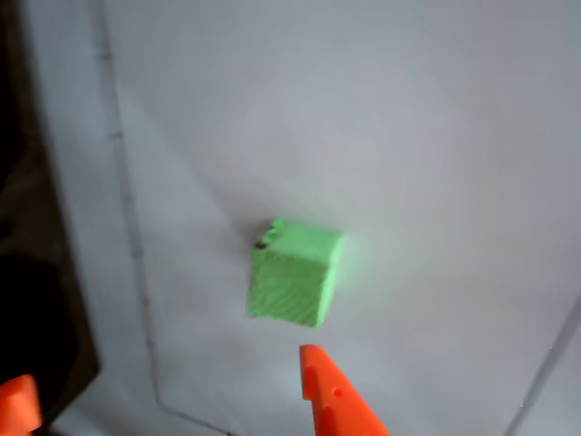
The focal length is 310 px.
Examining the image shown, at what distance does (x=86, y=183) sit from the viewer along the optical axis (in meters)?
0.179

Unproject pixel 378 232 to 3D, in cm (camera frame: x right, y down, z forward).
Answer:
(3.7, 0.4, 13.0)

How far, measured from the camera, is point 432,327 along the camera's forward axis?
0.138m

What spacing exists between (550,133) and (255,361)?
17.2cm

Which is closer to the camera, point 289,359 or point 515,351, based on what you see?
point 515,351

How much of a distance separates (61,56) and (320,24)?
0.134 m

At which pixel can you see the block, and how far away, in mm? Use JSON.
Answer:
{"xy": [296, 273], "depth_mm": 115}

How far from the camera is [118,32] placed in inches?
5.47

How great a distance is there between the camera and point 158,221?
17.3cm

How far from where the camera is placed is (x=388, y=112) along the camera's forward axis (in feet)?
0.363

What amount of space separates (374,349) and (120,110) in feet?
0.563

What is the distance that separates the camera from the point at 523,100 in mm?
94

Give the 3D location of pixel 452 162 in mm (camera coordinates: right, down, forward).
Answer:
(56, -21, 109)

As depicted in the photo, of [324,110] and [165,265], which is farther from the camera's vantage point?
[165,265]

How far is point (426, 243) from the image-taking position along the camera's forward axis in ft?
0.407

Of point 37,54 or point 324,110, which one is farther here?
point 37,54

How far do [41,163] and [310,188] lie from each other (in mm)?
150

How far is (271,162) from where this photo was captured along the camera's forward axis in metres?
0.135
